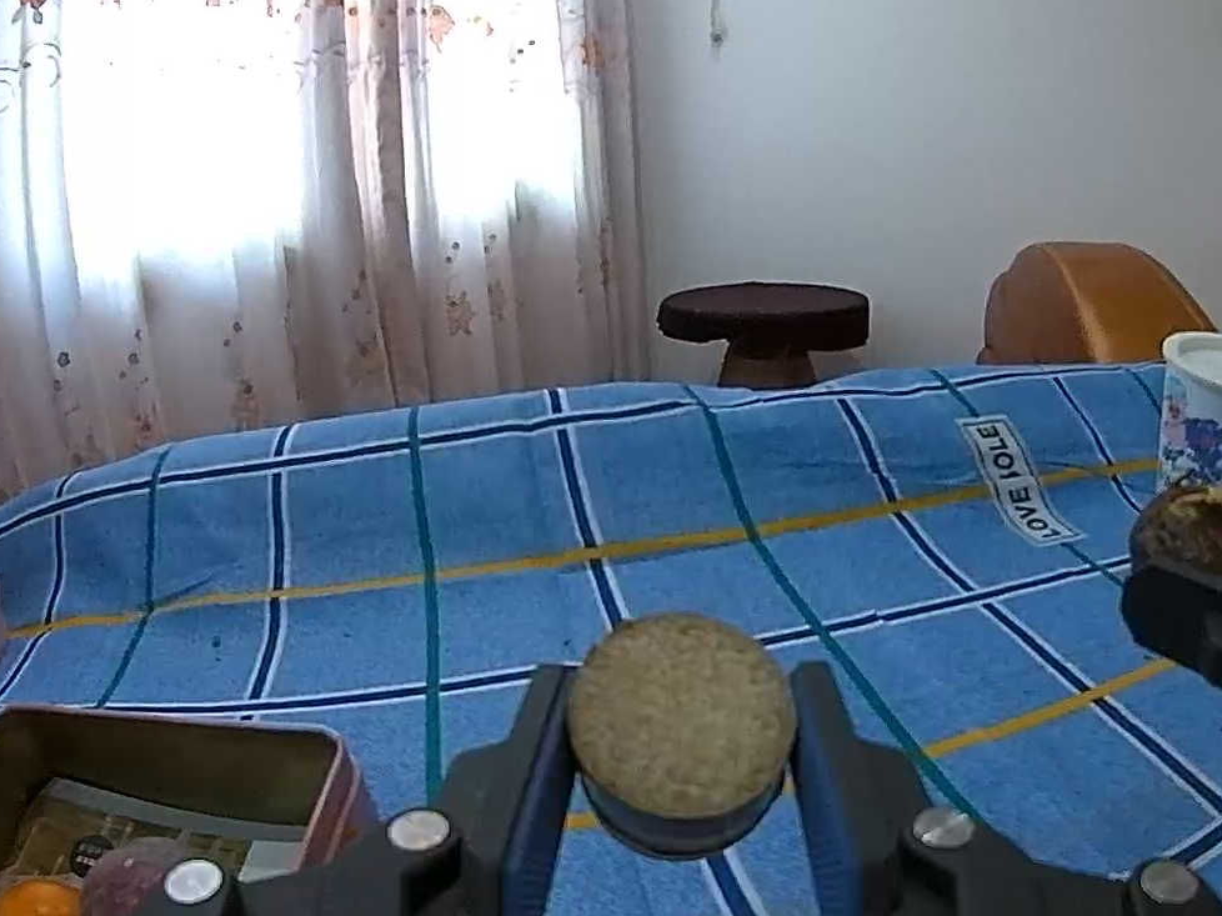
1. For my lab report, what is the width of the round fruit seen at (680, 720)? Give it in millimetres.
32 mm
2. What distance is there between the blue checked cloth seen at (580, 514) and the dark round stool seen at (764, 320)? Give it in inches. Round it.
68 in
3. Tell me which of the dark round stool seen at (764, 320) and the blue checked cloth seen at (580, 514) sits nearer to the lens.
the blue checked cloth
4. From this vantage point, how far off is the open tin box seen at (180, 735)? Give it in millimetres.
184 mm
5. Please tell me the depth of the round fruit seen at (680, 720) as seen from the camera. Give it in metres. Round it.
0.11 m
